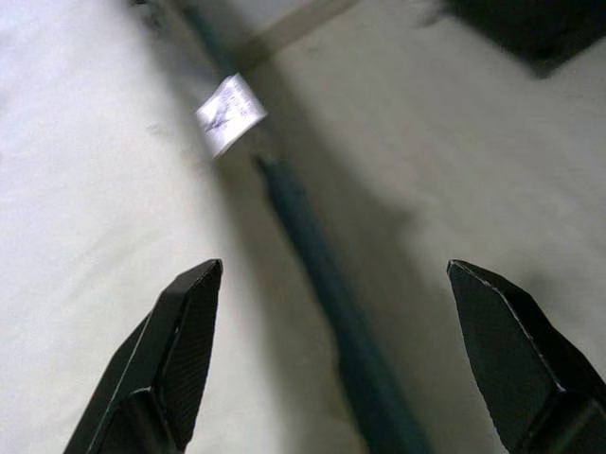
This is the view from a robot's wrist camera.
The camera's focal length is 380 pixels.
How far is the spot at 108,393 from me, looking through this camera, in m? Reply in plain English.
In camera coordinates, the spot at 108,393 has a depth of 0.066 meters.
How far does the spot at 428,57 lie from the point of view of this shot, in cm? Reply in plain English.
Looking through the camera, the spot at 428,57 is about 88.4 centimeters away.
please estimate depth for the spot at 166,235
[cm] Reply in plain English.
Relative to the camera, the spot at 166,235 sits at a depth of 19.4 centimeters.
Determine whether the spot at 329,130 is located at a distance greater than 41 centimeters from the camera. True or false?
true
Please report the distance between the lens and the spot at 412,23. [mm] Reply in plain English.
Measured from the camera, the spot at 412,23 is 924 millimeters away.
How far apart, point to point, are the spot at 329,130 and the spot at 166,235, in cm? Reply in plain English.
The actual distance between the spot at 329,130 and the spot at 166,235 is close to 73.2 centimeters.
